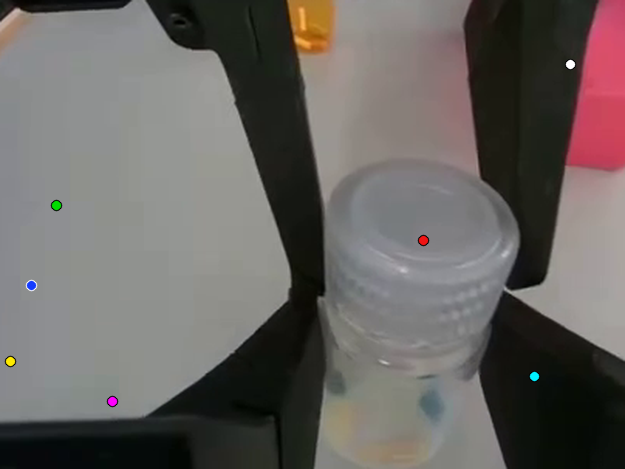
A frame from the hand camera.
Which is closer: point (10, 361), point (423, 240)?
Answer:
Looks like point (423, 240).
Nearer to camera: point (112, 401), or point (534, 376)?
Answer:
The closer one is point (534, 376).
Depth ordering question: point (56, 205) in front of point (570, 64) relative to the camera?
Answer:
No.
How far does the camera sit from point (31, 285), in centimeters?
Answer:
Its depth is about 27.1 cm.
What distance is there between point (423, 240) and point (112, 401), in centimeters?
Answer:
It's about 20.1 cm.
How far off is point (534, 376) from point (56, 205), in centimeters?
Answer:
29.6 cm
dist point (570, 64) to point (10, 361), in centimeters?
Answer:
That's roughly 25.9 cm.
